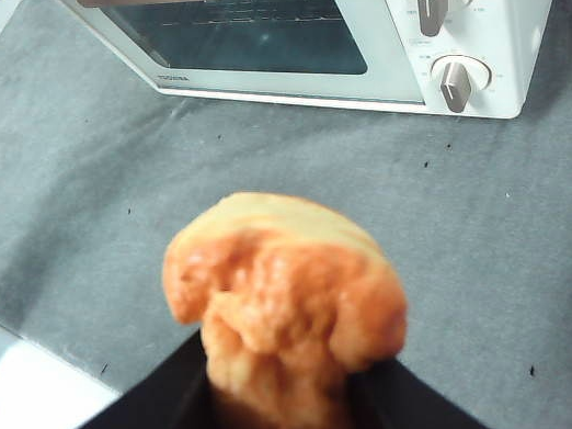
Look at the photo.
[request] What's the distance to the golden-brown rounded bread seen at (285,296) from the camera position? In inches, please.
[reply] About 3.1 inches
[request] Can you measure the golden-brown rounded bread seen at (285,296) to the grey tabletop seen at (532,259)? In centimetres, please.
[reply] About 29.9 centimetres
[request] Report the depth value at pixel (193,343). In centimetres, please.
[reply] About 10.0 centimetres
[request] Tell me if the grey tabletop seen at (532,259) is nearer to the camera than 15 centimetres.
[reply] No
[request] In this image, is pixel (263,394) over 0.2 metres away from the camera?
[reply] No
